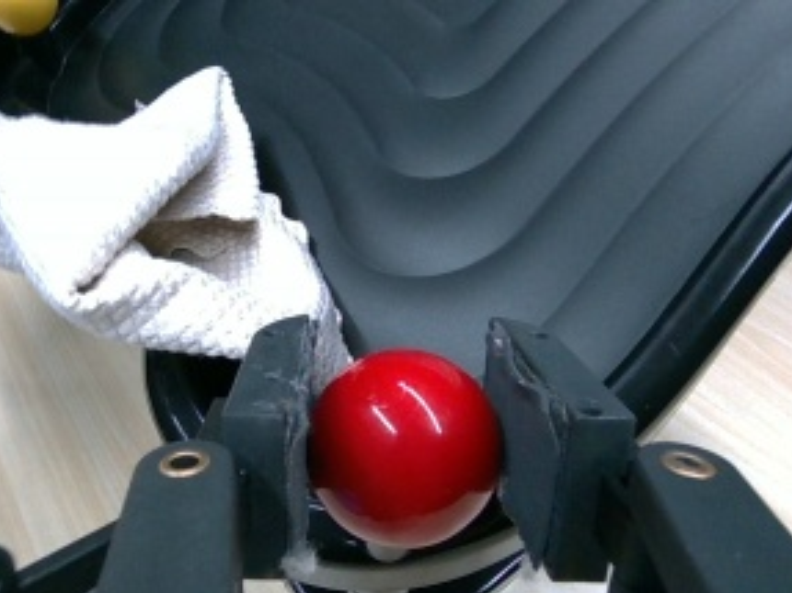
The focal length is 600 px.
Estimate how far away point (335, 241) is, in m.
0.168
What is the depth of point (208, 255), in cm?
15.5
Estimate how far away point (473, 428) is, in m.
0.085
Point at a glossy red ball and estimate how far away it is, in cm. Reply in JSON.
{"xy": [404, 445], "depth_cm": 8.2}
